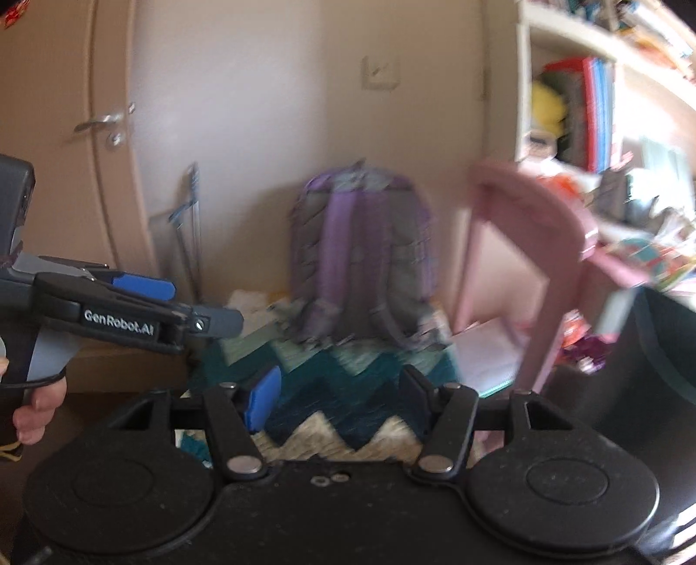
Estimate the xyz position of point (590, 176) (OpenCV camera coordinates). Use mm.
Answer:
(554, -267, 529)

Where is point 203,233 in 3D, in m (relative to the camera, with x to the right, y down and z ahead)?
(-0.422, -0.192, 0.918)

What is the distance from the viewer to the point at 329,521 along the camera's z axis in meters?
0.04

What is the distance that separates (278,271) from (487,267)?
629 mm

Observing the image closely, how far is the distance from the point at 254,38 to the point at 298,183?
0.45 metres

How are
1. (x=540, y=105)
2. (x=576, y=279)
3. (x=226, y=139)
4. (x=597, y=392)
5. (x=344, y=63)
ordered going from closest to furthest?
1. (x=597, y=392)
2. (x=576, y=279)
3. (x=540, y=105)
4. (x=344, y=63)
5. (x=226, y=139)

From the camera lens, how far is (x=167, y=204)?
2.874 feet

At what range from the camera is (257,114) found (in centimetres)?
74.8

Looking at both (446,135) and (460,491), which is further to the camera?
(446,135)

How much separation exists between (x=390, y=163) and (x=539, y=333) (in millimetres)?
564

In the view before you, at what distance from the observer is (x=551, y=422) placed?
0.07m

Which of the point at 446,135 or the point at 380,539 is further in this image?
the point at 446,135

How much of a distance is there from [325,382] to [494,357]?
19.76 inches

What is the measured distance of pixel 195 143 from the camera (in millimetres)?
787

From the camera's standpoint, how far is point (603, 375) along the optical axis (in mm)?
297

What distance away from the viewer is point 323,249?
0.74 metres

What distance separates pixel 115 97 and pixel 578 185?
114.6 centimetres

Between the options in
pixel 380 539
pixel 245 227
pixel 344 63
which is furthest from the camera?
pixel 245 227

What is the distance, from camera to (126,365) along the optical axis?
1030 millimetres

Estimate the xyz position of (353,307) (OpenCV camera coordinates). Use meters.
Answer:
(0.028, 0.027, 0.766)

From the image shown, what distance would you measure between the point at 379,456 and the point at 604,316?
1.543 feet

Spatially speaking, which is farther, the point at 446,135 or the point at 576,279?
the point at 446,135

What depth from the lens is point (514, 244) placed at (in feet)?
2.01
